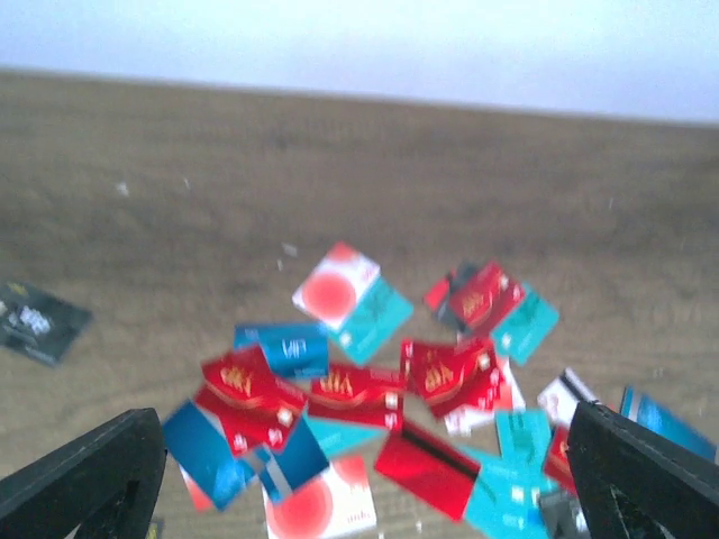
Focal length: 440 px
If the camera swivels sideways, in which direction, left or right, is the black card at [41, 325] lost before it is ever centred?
right
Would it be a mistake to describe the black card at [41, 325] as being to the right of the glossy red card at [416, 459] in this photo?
yes
